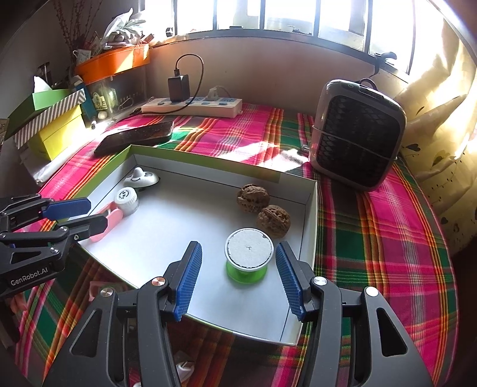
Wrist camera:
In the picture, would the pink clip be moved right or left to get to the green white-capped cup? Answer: Right
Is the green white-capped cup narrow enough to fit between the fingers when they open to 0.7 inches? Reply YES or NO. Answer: NO
